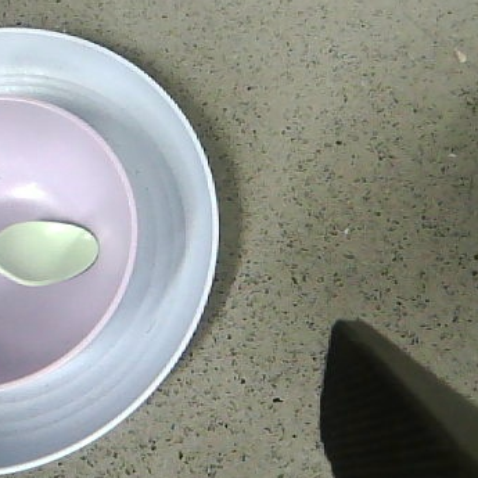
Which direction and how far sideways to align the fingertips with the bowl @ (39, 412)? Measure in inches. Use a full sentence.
The horizontal offset in the image from the tool tip to the bowl @ (39, 412) is 1.9 inches left.
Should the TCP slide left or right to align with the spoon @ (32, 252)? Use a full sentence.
The spoon @ (32, 252) lies to the gripper's left.
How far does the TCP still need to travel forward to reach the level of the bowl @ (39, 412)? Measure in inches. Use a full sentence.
Depth-wise, along the approach, the bowl @ (39, 412) lies in front of the fingers by 6.3 inches.
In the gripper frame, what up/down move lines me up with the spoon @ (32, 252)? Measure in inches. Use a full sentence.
The up/down move of the end effector in its own frame that lines it up with the spoon @ (32, 252) is 3.0 inches down.
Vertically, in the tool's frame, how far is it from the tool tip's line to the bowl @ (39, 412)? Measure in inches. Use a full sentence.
In the wrist camera image, the vertical offset of the bowl @ (39, 412) from the gripper's pointing line is 5.4 inches down.
